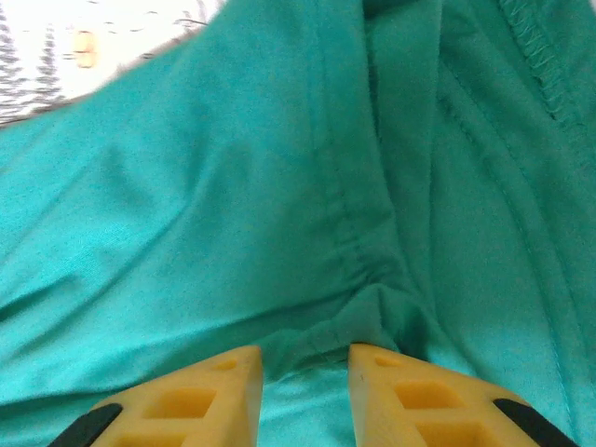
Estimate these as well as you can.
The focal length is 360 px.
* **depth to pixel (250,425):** 8 cm
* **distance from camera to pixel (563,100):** 10 cm
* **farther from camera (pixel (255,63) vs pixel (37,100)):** pixel (37,100)
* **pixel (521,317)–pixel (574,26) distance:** 8 cm
